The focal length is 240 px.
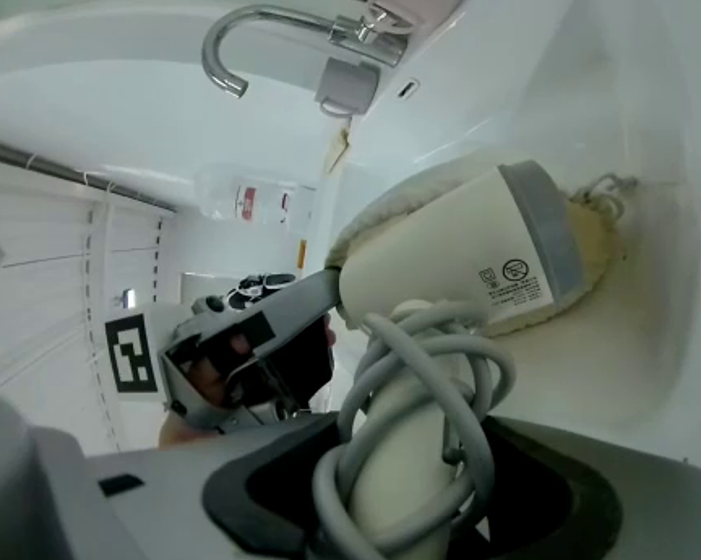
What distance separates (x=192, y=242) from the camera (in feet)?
12.817

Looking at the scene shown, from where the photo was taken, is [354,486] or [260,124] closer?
[354,486]

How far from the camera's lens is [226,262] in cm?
403.6

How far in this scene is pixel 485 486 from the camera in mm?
52

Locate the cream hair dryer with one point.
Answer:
(464, 275)

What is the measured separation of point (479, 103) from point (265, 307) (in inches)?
13.88

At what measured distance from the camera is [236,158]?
44.49 inches

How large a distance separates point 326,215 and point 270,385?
528 millimetres

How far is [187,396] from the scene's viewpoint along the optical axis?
134 mm

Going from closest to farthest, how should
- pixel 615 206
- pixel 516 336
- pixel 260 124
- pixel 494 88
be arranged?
pixel 615 206 < pixel 516 336 < pixel 494 88 < pixel 260 124

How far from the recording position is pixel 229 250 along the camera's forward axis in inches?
156.88

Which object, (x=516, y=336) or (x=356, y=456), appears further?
(x=516, y=336)

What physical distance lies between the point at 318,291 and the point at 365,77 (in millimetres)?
404

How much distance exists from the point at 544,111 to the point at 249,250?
4.241 meters

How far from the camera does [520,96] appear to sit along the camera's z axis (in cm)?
21.5

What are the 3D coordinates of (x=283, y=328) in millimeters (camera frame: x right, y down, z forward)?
(-43, 30, 155)

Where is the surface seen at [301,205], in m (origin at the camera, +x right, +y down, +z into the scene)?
(-0.324, -0.477, 1.579)

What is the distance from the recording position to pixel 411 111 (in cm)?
34.5
